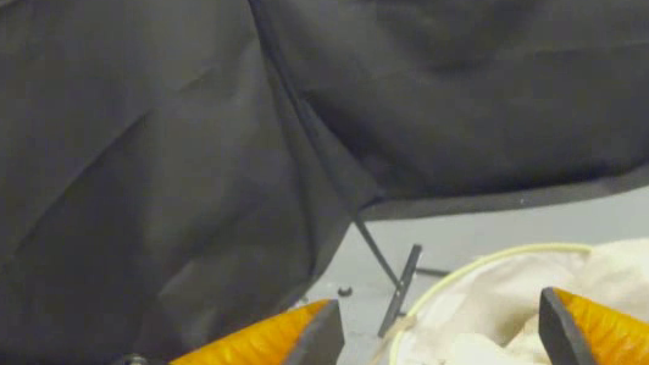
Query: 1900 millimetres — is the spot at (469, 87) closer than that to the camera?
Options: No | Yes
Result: Yes
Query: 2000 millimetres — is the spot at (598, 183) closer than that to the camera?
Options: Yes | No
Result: Yes
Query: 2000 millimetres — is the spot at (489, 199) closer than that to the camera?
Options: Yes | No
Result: Yes
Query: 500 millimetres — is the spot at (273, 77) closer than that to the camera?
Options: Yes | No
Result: No
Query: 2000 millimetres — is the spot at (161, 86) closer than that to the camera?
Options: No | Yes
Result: Yes
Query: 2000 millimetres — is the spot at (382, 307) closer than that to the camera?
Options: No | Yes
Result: Yes
